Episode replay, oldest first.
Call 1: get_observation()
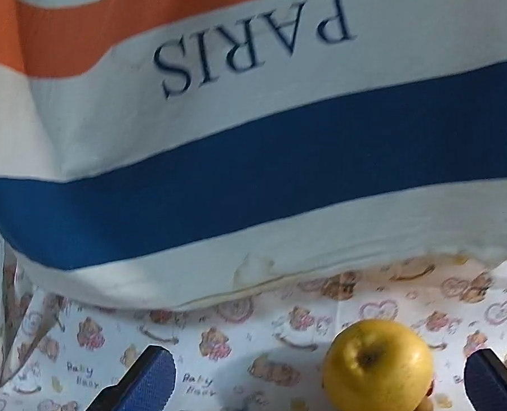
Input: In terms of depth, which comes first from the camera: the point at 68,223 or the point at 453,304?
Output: The point at 68,223.
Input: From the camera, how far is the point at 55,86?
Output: 21.2 cm.
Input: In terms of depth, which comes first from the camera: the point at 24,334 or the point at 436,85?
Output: The point at 436,85.
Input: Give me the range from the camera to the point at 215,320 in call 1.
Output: 30.3 cm.
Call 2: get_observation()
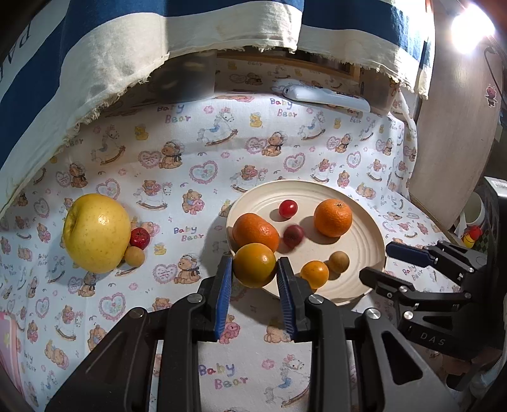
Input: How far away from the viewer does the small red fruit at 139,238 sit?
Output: 19.5 cm.
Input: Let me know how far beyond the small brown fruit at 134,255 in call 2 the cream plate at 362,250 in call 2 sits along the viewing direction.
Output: 3.8 cm.
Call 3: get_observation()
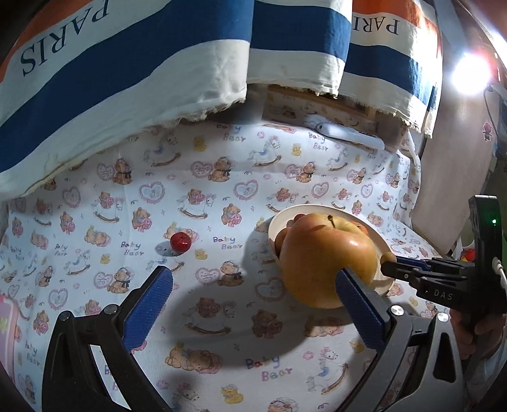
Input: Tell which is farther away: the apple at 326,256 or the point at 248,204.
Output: The point at 248,204.
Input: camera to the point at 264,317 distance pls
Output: 17.3 cm.
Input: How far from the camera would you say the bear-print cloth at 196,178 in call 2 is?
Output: 24.0 cm.
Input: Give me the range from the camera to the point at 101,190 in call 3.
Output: 20.3 cm.
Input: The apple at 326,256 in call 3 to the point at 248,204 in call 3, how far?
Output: 18.1 cm.
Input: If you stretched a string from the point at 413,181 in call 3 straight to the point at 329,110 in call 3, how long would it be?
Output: 28.9 cm.
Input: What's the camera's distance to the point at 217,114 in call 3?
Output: 22.7 cm.
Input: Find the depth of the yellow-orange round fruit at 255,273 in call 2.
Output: 10.9 cm.
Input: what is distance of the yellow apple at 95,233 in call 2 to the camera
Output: 13.3 cm.
